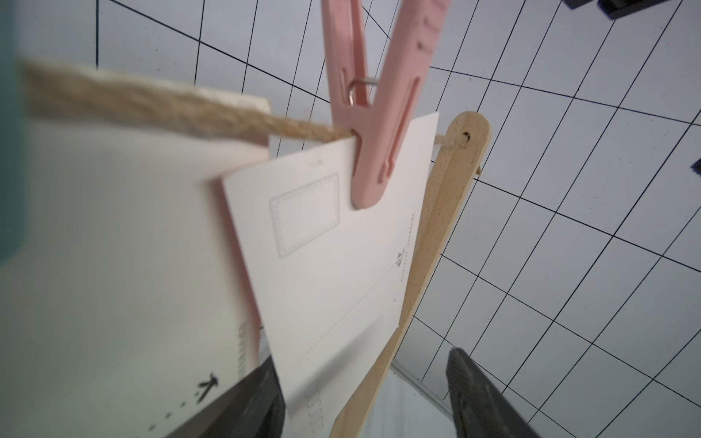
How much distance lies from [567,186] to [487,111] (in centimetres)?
17.9

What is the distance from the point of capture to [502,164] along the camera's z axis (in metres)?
0.447

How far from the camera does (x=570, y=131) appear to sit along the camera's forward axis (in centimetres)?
39.3

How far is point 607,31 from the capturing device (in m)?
0.362

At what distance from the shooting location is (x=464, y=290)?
50.2cm

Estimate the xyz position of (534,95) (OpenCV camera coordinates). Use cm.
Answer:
(29.8, -19.6, 41.5)

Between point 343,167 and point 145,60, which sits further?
point 145,60

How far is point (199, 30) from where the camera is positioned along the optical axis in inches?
10.77

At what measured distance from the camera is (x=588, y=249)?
1.290 ft

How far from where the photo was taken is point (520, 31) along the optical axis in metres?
0.418

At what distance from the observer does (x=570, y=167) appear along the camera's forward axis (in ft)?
1.302

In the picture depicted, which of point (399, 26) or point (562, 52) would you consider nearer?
point (399, 26)

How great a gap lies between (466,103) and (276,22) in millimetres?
349

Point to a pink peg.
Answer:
(375, 113)

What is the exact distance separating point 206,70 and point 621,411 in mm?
762

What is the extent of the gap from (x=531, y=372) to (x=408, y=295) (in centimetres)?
43.3

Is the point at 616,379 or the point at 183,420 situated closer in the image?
the point at 183,420

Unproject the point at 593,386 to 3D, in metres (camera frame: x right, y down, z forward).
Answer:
(0.390, 0.260, 0.405)
